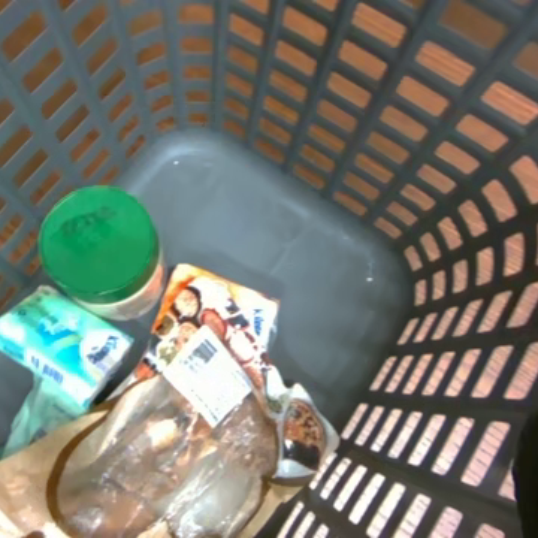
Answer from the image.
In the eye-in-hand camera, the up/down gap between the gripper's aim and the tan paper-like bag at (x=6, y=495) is 153 mm down.
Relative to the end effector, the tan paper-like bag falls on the left.
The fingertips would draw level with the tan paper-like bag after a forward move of 110 mm.
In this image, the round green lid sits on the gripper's left.
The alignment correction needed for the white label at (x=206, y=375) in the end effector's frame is 9 mm left and 113 mm down.
